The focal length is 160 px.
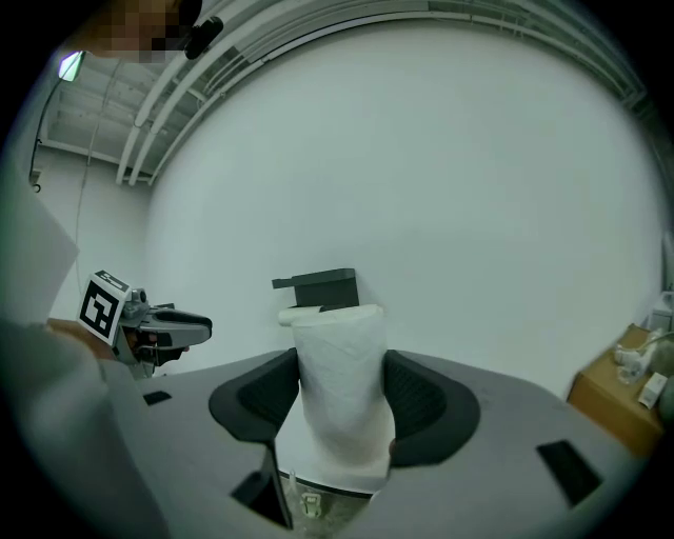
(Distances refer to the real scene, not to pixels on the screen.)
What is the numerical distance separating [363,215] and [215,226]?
0.621 m

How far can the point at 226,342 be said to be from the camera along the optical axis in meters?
0.548

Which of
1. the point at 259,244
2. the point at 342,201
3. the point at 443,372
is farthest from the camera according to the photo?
the point at 259,244

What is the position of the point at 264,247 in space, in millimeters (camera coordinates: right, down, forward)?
(-235, -66, 468)

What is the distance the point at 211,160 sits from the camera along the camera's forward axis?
0.623 m

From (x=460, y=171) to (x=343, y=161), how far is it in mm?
306

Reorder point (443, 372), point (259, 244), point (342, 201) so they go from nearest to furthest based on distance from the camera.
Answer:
1. point (443, 372)
2. point (342, 201)
3. point (259, 244)

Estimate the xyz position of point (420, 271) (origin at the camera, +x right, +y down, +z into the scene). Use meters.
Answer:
(0.180, 0.005, 0.333)

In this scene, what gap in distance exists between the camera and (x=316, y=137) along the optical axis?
42.0cm

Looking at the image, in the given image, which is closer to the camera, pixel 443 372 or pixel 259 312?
pixel 443 372

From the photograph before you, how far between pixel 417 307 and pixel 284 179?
1.719 ft

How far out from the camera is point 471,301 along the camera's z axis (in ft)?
0.985

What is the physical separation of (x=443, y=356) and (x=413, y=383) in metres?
0.360

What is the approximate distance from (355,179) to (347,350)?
15.95 inches

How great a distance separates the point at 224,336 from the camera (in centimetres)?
55.0

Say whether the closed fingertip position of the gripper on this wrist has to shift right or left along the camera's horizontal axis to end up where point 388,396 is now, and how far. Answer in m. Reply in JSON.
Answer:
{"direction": "right", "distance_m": 0.041}

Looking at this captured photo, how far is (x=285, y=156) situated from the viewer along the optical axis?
454 mm

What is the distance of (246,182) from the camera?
1.666ft

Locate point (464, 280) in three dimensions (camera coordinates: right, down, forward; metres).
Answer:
(0.282, 0.026, 0.305)

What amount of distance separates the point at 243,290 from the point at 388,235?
1.614 ft

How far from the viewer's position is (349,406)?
0.088 meters

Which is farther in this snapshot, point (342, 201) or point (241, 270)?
point (241, 270)

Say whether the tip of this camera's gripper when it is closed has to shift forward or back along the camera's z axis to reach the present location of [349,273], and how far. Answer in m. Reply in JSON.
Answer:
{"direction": "forward", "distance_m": 0.211}

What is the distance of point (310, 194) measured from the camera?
1.376ft

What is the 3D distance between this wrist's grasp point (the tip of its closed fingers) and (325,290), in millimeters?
290

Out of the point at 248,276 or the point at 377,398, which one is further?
the point at 248,276

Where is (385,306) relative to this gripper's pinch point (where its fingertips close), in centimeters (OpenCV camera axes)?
(11.4, 3.6, 25.2)
